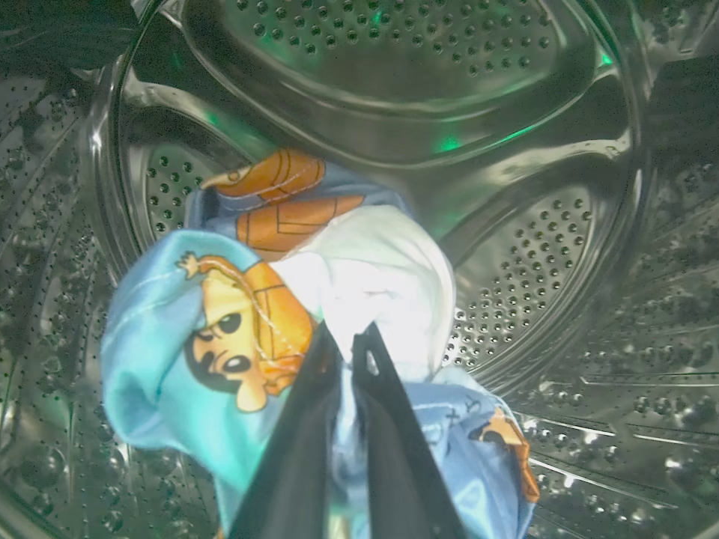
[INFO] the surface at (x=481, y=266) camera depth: 376 mm.
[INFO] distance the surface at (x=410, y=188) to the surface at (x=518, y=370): 234 mm.
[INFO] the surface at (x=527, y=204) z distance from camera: 353 mm.
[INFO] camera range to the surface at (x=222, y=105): 317 mm.
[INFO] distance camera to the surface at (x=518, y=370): 395 mm.
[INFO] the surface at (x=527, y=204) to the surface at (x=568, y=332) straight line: 142 mm.
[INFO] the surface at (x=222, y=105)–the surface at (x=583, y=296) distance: 389 mm.
